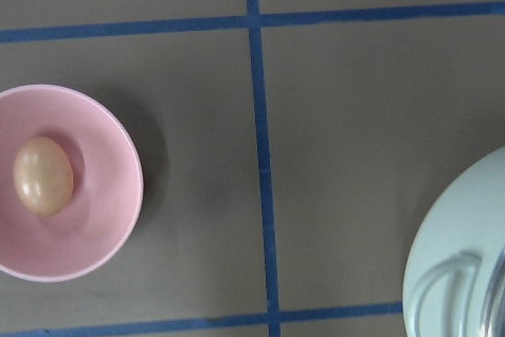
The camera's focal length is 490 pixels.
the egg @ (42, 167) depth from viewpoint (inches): 14.4
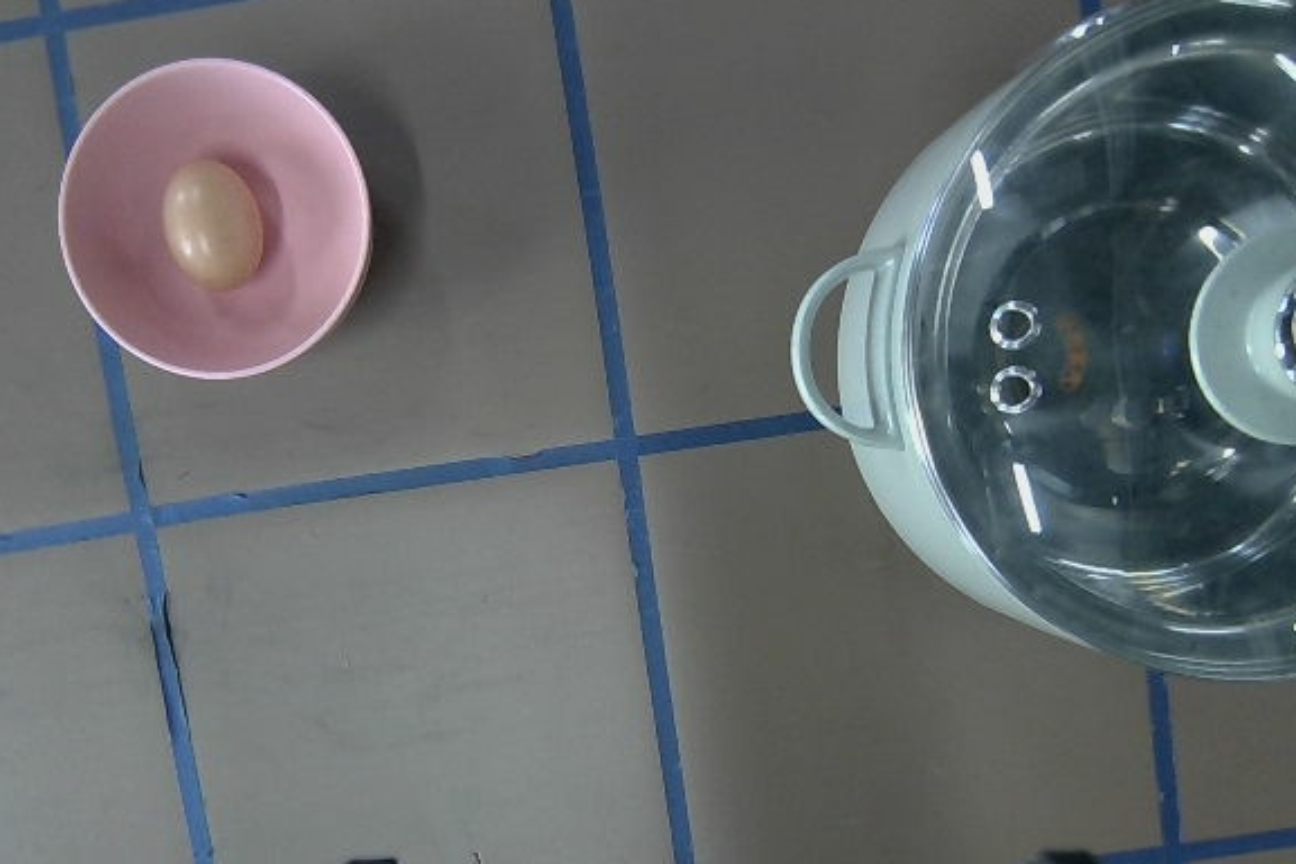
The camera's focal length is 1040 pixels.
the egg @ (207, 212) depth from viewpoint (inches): 18.6
